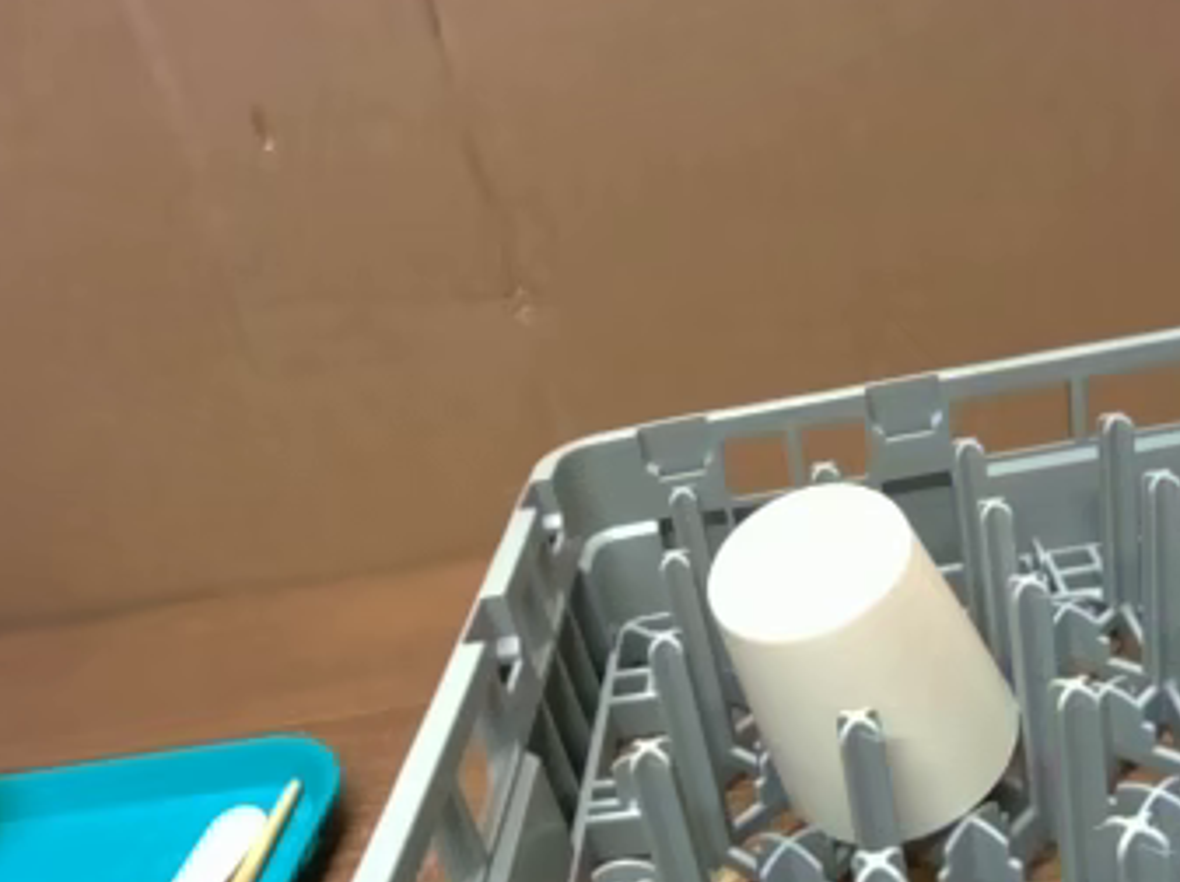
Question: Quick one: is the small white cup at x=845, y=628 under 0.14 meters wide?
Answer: yep

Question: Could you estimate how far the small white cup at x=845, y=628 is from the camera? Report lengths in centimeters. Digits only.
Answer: 28.6

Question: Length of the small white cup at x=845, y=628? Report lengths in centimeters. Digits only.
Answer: 10.2

